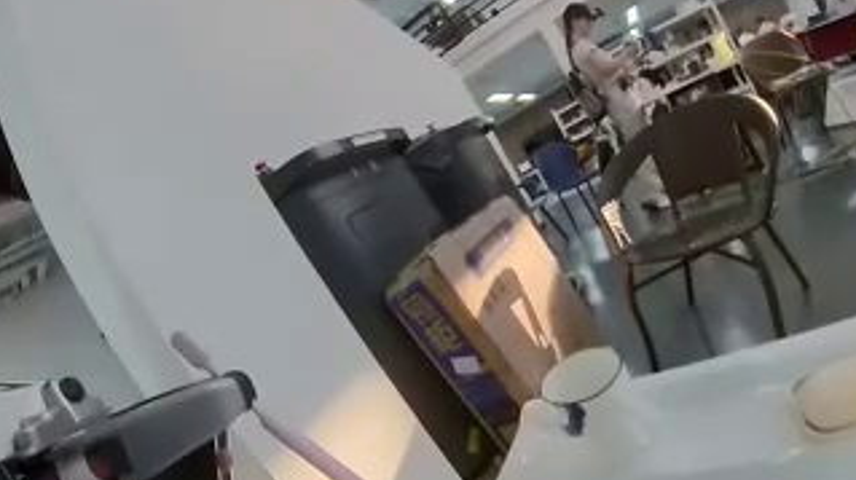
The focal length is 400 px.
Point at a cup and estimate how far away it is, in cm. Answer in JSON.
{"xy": [583, 379], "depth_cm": 33.5}
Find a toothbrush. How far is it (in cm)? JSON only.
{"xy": [331, 467], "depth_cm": 49.3}
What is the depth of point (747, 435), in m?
0.280
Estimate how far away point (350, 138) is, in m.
0.918
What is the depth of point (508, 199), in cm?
127.4
